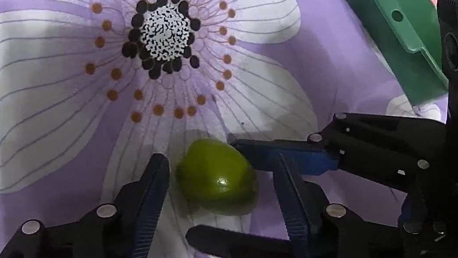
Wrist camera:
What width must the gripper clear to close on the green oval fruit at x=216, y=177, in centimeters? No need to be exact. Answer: I'd say 4 centimeters.
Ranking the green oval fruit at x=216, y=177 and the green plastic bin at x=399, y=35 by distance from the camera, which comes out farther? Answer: The green plastic bin.
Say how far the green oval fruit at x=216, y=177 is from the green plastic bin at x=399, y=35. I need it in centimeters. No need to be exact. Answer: I'd say 19 centimeters.
